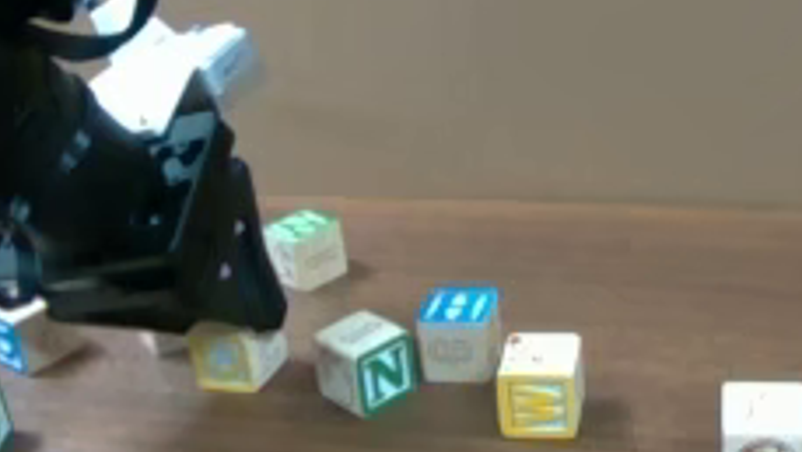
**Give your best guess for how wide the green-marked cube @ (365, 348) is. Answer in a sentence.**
It's about 0.04 m across.

